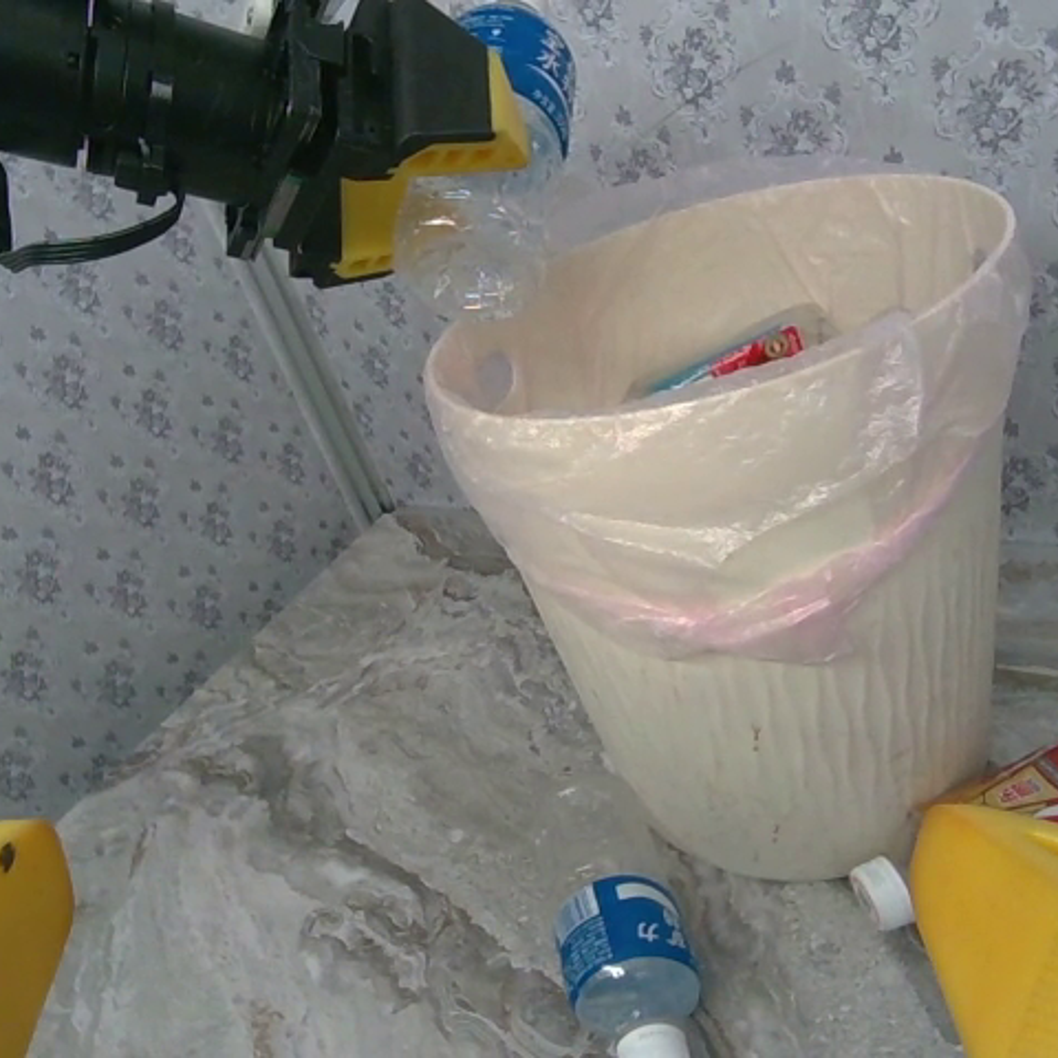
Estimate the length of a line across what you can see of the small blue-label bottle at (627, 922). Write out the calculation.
Actual size ≈ 6.1 cm
Endpoints: (556, 943), (677, 908)
Size in pixels = √((677 - 556)² + (943 - 908)²) = 126 px
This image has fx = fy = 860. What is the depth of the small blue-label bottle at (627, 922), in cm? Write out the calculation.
Distance from the camera = focal length · actual size / size in pixels = 860 · 6.1 / 126 = 41.6 cm
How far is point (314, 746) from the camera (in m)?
0.687
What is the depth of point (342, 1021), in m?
0.477
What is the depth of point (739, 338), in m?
0.527
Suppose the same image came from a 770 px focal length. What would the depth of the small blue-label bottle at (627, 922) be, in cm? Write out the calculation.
Distance from the camera = focal length · actual size / size in pixels = 770 · 6.1 / 126 = 37.3 cm
